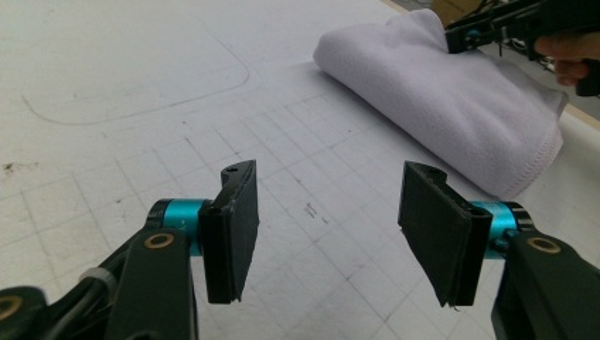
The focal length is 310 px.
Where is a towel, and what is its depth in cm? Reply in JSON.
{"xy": [462, 99], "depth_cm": 22.7}
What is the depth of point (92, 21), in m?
0.24
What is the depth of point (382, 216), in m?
0.18
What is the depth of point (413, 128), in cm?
23.3
